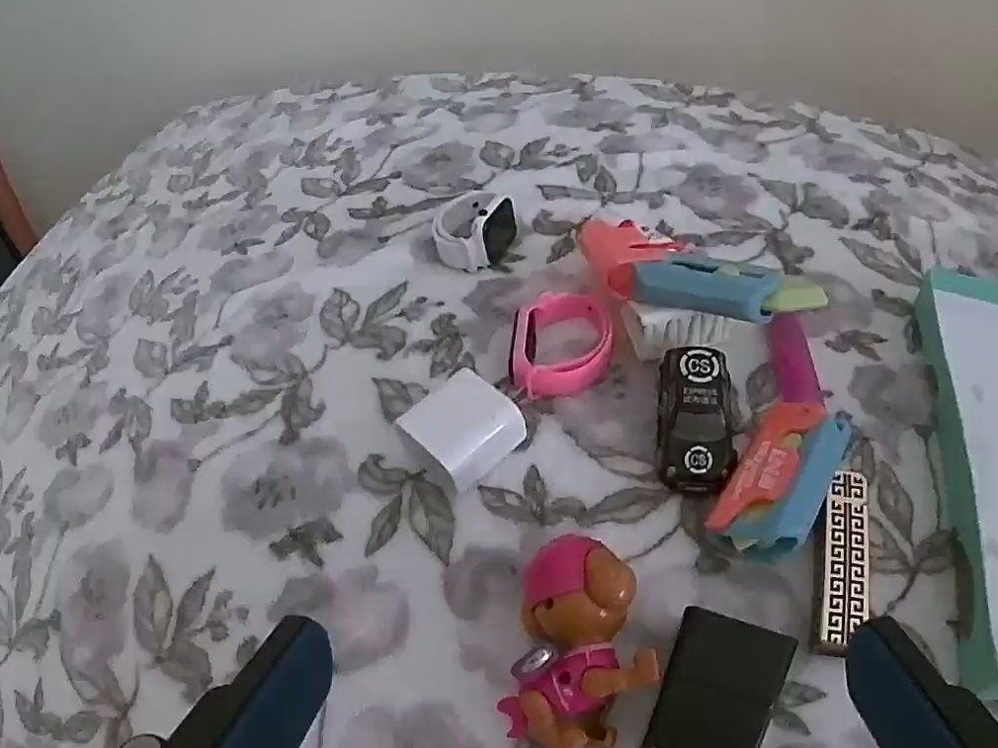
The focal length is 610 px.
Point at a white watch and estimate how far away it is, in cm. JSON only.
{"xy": [476, 230], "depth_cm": 32.7}
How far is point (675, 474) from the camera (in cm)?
25.2
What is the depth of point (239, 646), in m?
0.222
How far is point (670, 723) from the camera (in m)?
0.182
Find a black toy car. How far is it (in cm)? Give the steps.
Pixel: (696, 457)
Edge pixels: (657, 420), (730, 420)
Size in the image = 730 − 657 = 73 px
Real size ≈ 3.1 cm
Distance = focal length × real size ÷ size in the image = 610 × 3.1 ÷ 73 = 25.9 cm
